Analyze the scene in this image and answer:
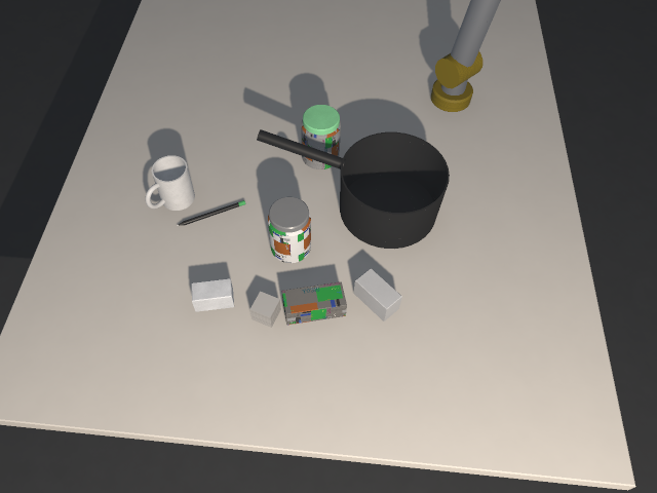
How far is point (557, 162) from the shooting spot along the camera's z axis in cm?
125.2

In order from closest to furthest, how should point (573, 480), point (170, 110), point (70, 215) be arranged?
point (573, 480) < point (70, 215) < point (170, 110)

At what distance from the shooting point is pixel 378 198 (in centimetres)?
118.3

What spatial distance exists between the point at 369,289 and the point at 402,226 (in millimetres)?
135

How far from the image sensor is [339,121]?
1149 mm

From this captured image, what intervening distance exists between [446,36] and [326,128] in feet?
1.810

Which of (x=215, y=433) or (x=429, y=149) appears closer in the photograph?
(x=215, y=433)

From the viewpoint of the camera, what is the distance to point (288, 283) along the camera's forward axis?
1072 mm

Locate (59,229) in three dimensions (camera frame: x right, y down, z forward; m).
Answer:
(-0.540, -0.034, 1.127)

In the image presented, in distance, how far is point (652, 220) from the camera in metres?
2.020

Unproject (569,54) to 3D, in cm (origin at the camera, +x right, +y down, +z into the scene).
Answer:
(101.0, -80.5, 249.5)

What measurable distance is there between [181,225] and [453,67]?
65.7 cm

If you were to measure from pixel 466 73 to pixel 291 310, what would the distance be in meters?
0.650

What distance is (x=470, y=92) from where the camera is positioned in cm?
131.7

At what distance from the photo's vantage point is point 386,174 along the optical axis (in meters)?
1.220

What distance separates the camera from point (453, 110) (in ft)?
4.337

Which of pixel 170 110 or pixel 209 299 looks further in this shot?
pixel 170 110
